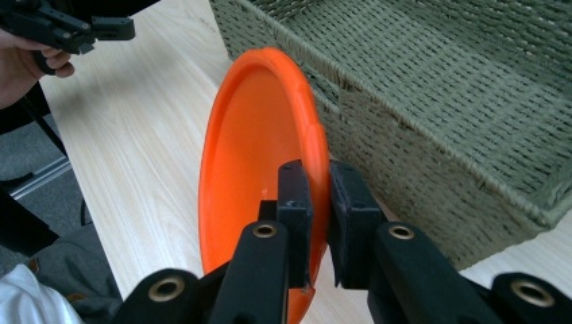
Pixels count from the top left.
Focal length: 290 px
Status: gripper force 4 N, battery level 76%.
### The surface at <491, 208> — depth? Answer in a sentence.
In this image, the depth of the surface at <491, 208> is roughly 169mm.

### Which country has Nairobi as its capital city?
Kenya.

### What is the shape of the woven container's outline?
Rectangular.

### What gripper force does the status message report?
4 N.

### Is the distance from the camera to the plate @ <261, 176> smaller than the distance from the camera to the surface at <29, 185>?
Yes

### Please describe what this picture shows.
A black gripper holds a round orange plate-like object upright beside a grey-green woven basket on a light wooden table, with a person's hand holding a dark device in the upper left corner.

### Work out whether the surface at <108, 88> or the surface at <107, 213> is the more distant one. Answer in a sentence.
Between the surface at <108, 88> and the surface at <107, 213>, the greater distance from the camera belongs to the surface at <108, 88>.

